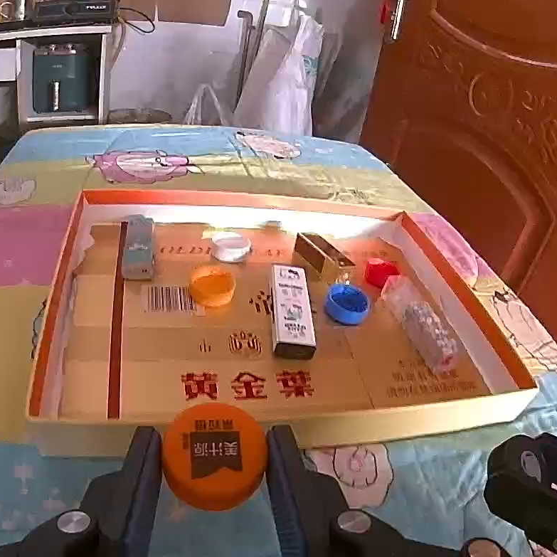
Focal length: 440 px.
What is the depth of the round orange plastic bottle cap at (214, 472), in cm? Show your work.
Real size ≈ 3.1 cm
Endpoints: (214, 402), (214, 511)
Size in the image = 511 − 402 = 109 px
Distance from the camera = focal length × real size / size in the image = 440 × 3.1 / 109 = 12.5 cm
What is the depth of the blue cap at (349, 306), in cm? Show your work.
Real size ≈ 3.3 cm
Endpoints: (325, 294), (367, 315)
Size in the image = √((367 − 325)² + (315 − 294)²) = 47 px
Distance from the camera = focal length × real size / size in the image = 440 × 3.3 / 47 = 30.9 cm
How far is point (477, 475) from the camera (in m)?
0.210
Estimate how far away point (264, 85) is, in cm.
135.2
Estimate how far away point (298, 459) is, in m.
0.102
